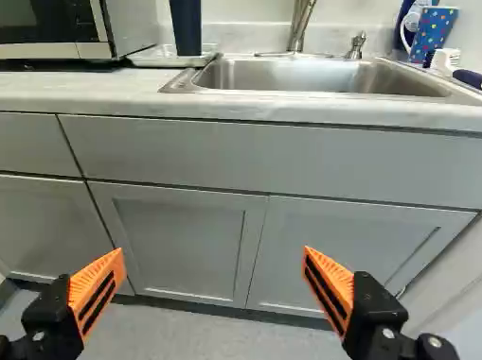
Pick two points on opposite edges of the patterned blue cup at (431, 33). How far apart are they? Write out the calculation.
True span ~ 7.6 cm
Edges: (418, 30), (445, 38)
Span in the image = sqrt((445 - 418)**2 + (38 - 30)**2) = 28 px
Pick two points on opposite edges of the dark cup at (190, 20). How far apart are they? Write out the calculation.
True span ~ 7.6 cm
Edges: (172, 21), (201, 20)
Span in the image = sqrt((201 - 172)**2 + (21 - 20)**2) = 29 px
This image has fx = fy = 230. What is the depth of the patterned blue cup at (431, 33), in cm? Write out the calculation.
Distance from the camera = focal length * true span / span in the image = 230 * 7.6 / 28 = 62.4 cm
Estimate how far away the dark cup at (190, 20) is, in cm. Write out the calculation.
Distance from the camera = focal length * true span / span in the image = 230 * 7.6 / 29 = 60.3 cm
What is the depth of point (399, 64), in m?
0.664
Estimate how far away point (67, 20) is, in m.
0.512
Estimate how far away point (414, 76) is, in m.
0.557
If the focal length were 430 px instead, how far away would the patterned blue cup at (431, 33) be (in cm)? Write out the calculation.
Distance from the camera = focal length * true span / span in the image = 430 * 7.6 / 28 = 116.7 cm
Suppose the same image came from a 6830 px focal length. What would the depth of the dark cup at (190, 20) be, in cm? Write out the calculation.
Distance from the camera = focal length * true span / span in the image = 6830 * 7.6 / 29 = 1789.9 cm
